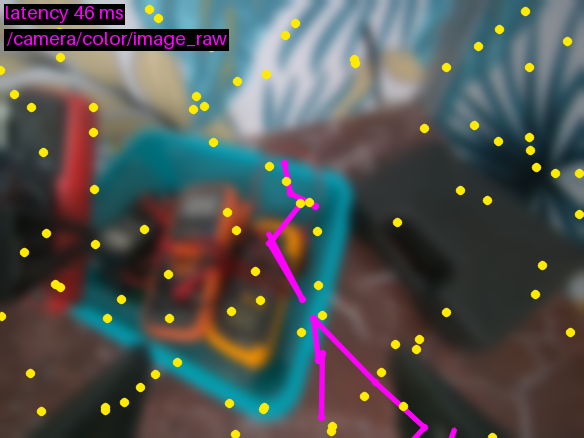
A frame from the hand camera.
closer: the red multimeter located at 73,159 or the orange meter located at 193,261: the red multimeter
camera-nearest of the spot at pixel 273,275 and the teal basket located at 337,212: the spot at pixel 273,275
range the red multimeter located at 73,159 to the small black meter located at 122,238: 0.140m
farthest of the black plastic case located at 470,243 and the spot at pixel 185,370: the black plastic case located at 470,243
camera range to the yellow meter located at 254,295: 0.263m
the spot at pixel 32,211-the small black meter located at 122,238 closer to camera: the spot at pixel 32,211
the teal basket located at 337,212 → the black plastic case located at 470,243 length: 0.172m
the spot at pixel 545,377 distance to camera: 0.325m
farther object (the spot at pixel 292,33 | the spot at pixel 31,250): the spot at pixel 292,33
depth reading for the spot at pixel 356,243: 0.404m
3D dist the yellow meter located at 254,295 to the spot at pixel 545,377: 0.353m
